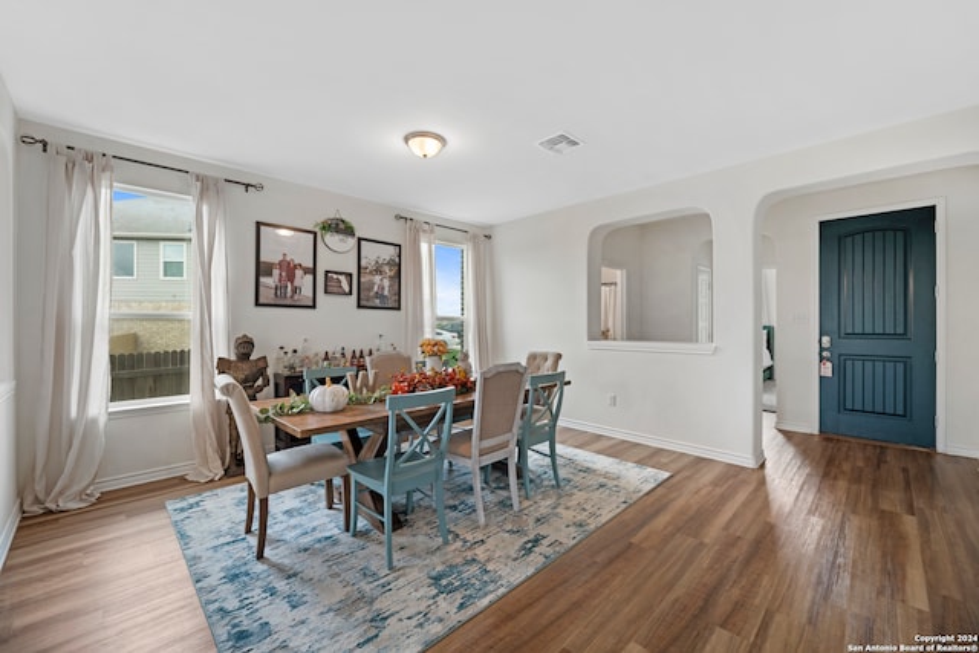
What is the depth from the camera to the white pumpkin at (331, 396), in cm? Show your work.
Edge pixels: (308, 398), (349, 398)
Physical size across the line of sight ≈ 24.9 cm
Size in the image = 349 - 308 = 41 px
Focal length ≈ 410 px
Depth = focal length · physical size / size in the image = 410 · 24.9 / 41 = 249.0 cm
